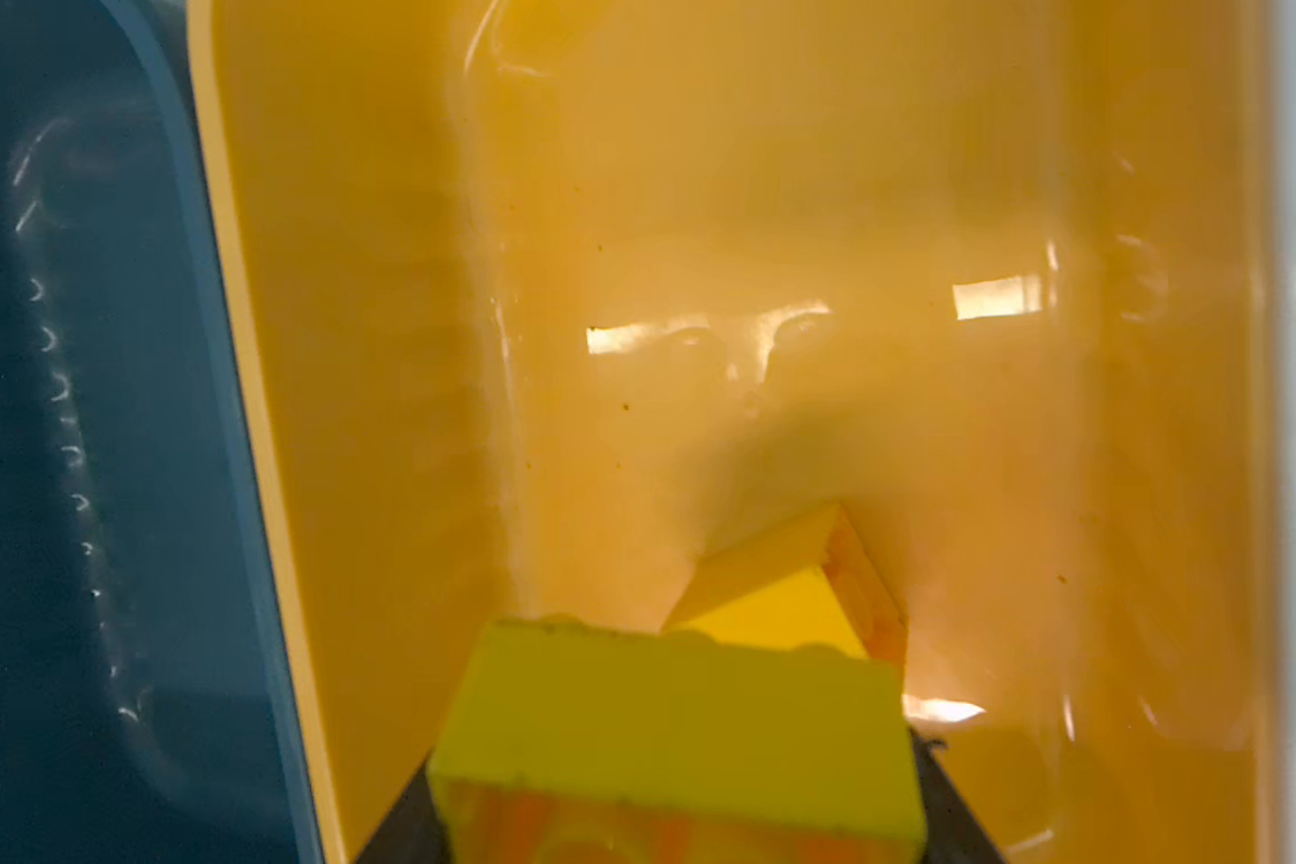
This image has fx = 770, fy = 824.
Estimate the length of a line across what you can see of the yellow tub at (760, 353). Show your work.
True size ≈ 15.6 cm
Opposite edges: (240, 353), (1265, 353)
Size in the image = 1265 - 240 = 1025 px
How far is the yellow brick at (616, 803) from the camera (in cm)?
7.3
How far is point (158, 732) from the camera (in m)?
0.265
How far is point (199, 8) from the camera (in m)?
0.135
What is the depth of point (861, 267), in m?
0.167
